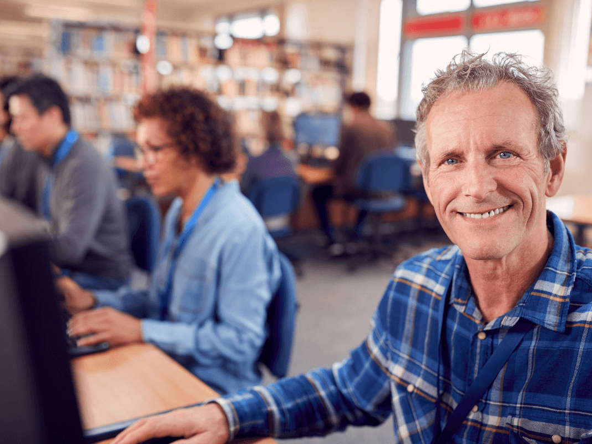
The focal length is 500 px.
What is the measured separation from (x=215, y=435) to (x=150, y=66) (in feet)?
12.1

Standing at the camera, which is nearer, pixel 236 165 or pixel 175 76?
pixel 236 165

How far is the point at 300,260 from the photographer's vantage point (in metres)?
4.74

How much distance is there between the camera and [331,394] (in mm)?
990

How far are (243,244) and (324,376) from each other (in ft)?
1.53

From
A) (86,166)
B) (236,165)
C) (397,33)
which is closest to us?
(236,165)

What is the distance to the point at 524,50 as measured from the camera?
72 cm

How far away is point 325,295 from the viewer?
3.85 m

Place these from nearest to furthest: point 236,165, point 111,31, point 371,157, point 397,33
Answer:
1. point 236,165
2. point 371,157
3. point 111,31
4. point 397,33

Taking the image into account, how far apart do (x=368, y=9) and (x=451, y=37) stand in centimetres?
164

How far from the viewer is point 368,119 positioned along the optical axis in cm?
485

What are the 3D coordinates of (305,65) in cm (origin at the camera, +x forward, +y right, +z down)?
(699, 14, -221)

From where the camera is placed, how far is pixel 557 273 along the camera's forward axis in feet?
2.54

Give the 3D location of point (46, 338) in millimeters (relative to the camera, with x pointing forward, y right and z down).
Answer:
(343, -171, 80)

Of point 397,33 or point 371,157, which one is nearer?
point 371,157

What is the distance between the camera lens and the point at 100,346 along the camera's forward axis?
48.0 inches

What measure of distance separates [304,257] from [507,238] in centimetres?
417

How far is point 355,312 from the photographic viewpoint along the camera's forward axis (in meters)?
3.51

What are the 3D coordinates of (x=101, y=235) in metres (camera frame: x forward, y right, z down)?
(2.22, -0.86, 0.06)

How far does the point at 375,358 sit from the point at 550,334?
0.33 meters

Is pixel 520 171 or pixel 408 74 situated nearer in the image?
pixel 520 171

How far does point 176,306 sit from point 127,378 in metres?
0.33

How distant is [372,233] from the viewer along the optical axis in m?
5.09
